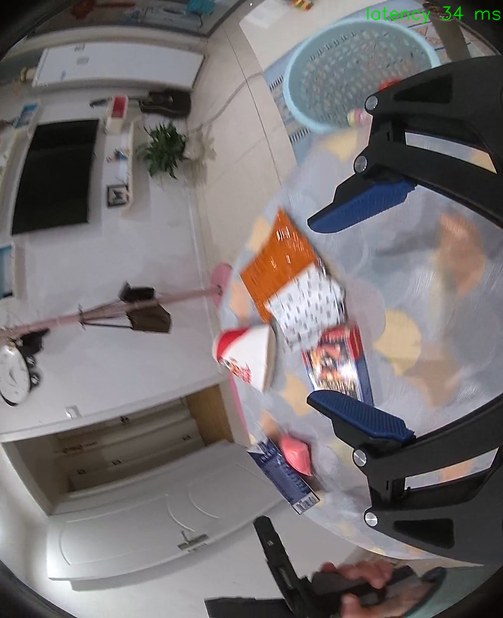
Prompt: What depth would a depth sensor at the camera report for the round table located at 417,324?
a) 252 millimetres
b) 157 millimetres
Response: b

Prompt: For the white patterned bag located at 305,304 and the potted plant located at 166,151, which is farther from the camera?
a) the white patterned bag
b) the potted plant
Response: b

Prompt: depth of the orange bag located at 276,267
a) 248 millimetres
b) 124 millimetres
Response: a

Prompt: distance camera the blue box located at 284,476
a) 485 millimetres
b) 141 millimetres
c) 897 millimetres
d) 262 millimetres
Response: d

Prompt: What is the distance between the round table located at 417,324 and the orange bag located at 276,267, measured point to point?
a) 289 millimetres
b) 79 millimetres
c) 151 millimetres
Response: c

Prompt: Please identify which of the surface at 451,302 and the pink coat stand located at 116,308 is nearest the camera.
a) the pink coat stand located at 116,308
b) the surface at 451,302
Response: b

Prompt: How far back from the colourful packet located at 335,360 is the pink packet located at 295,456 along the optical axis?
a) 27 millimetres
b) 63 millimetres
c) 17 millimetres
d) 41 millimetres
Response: b

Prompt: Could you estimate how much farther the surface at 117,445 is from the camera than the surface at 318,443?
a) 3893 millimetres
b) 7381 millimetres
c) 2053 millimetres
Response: c

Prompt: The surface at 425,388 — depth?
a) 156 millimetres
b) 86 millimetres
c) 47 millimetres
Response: a

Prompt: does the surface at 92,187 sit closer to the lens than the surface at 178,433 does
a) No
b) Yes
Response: b

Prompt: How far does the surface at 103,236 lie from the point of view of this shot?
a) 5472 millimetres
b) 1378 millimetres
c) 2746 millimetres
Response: b

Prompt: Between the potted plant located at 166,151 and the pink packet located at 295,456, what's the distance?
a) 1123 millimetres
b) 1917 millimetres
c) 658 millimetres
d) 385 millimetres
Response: b

